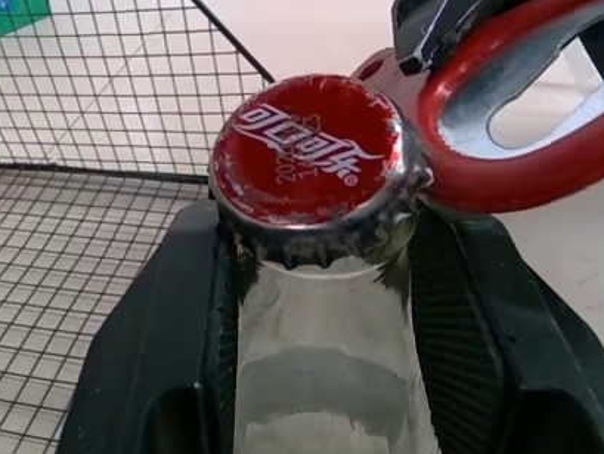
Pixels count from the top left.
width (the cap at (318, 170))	26 millimeters
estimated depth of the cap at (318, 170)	72 millimeters
